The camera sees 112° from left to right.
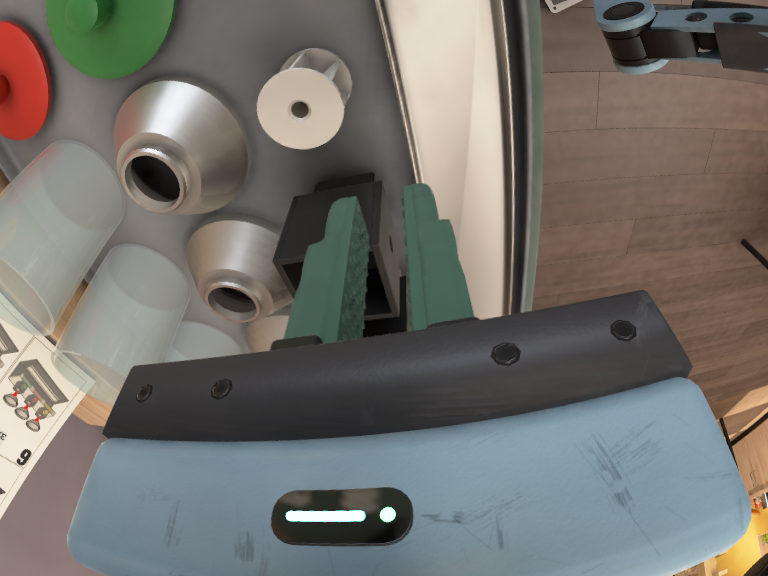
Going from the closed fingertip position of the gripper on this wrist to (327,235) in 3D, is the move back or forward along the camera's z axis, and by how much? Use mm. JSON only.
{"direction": "back", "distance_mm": 23}

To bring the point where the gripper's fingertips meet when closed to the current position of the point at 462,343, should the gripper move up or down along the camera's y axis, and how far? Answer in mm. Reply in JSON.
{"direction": "down", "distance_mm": 38}

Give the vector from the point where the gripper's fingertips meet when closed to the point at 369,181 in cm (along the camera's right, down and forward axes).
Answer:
(-1.0, -4.0, 9.9)

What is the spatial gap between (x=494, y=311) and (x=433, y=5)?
0.27m

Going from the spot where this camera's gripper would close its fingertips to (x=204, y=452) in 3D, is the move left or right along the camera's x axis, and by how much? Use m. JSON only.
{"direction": "left", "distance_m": 0.030}

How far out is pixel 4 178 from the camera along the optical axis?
0.23 meters

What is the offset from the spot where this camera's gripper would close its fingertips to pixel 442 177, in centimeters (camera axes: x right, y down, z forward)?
(3.9, -4.6, 10.7)

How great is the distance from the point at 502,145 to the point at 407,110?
66 millimetres

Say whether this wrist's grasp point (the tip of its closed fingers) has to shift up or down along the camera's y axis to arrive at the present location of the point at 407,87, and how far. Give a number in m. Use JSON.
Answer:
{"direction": "up", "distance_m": 0.089}

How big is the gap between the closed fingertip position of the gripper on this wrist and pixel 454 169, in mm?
122

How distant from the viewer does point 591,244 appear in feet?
4.21

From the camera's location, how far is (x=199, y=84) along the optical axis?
0.666 ft

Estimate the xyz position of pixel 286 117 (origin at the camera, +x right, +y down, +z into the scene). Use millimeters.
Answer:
(-50, -87, 184)

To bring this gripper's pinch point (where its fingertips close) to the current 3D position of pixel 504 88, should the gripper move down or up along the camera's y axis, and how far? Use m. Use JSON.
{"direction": "up", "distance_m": 0.087}

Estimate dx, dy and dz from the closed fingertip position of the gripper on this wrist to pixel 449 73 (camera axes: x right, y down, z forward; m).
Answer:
(0.037, -0.095, 0.052)

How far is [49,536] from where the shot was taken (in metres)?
0.79

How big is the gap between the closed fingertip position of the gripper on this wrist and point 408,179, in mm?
123

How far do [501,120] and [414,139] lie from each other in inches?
2.22

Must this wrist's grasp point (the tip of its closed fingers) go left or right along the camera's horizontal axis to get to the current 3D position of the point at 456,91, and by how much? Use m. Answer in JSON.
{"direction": "right", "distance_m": 0.042}

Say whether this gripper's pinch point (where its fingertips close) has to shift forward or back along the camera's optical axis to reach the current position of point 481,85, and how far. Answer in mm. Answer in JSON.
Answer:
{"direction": "forward", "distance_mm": 56}
